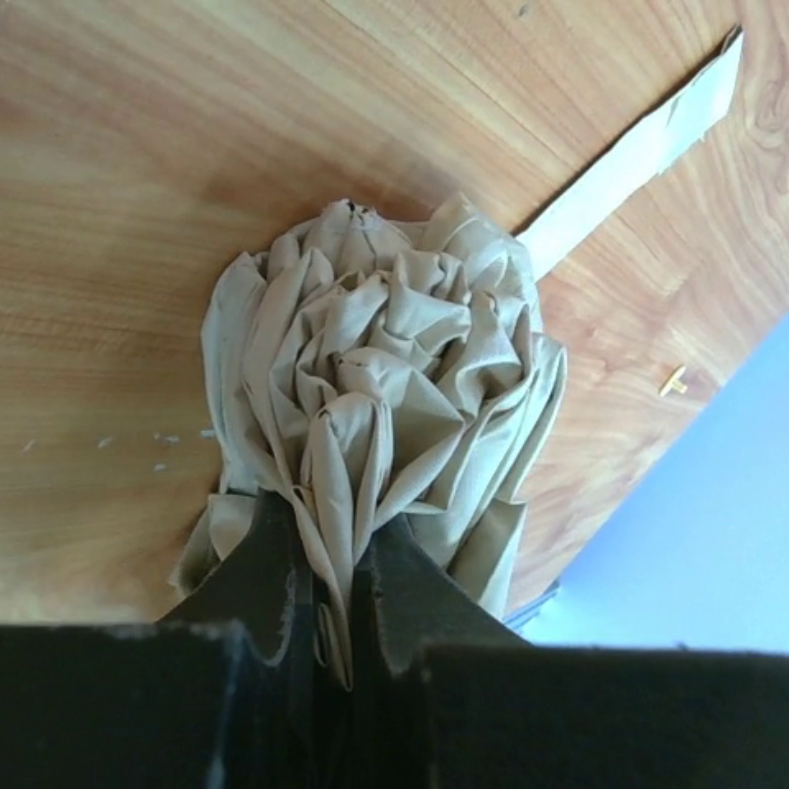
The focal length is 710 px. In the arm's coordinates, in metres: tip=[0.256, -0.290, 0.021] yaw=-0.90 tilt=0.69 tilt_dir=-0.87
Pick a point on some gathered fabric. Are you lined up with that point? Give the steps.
Gathered fabric: pixel (385, 365)
Spot straight below the gripper: (272, 416)
Gap right in the image ~ -0.001 m
Gap up in the image ~ 0.047 m
Image right, in the arm's axes = (cos(yaw), sin(yaw)) = (cos(-0.90), sin(-0.90)) = (0.622, -0.783)
Image up, in the arm's axes = (-sin(yaw), cos(yaw)) = (0.783, 0.622)
Move = gap right * image right + gap up * image up = -0.001 * (0.622, -0.783) + 0.047 * (0.783, 0.622) = (0.036, 0.030) m
Target = tip + move = (0.256, -0.290) + (0.036, 0.030) = (0.292, -0.260) m
Length of the move = sqrt(0.036**2 + 0.030**2) = 0.047 m
Lined up (within 0.02 m)? 0.047 >= 0.02, so no
